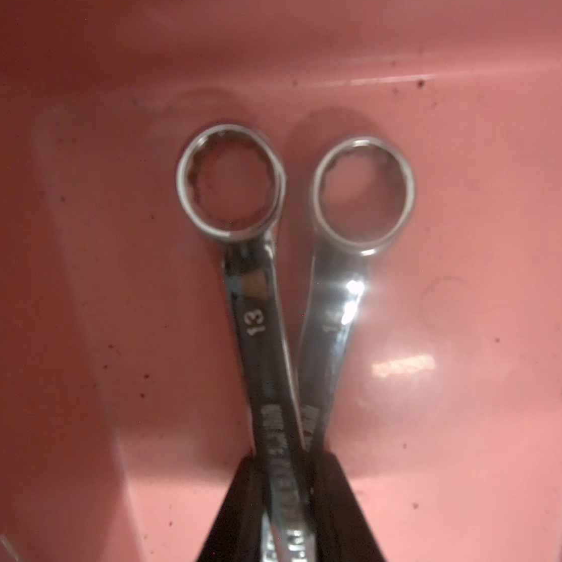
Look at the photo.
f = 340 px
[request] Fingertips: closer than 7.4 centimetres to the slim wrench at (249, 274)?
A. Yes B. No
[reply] A
